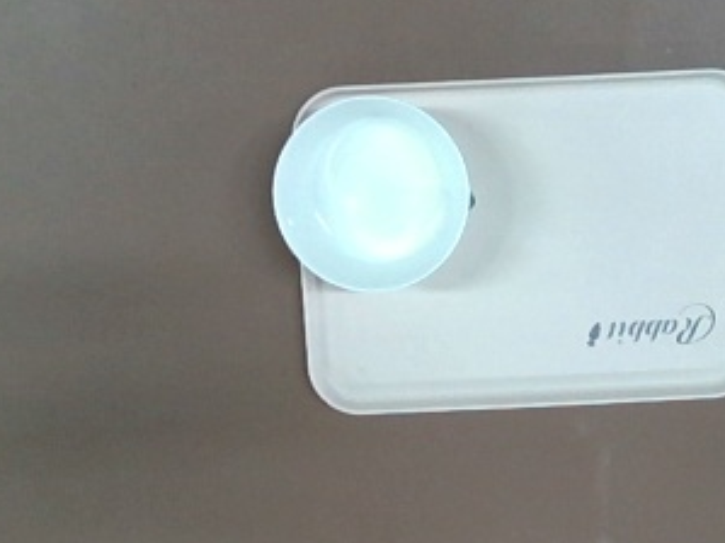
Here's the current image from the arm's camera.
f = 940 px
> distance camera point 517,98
Approximately 602 millimetres
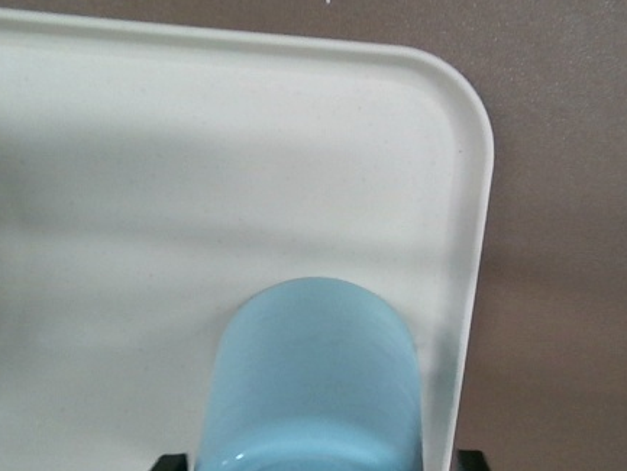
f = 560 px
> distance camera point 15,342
Approximately 206 millimetres
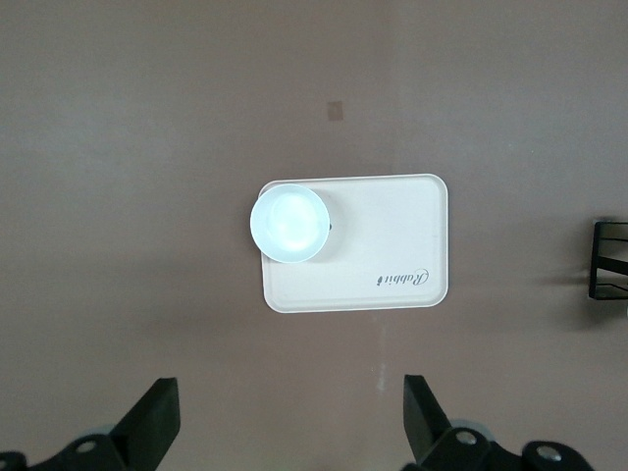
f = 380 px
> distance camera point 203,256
Approximately 631 millimetres
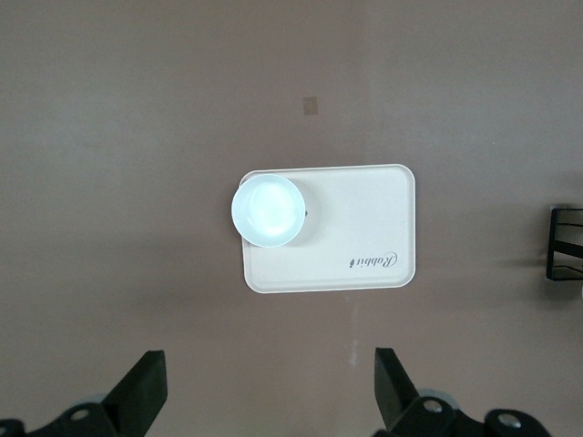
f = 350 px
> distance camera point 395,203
Approximately 620 millimetres
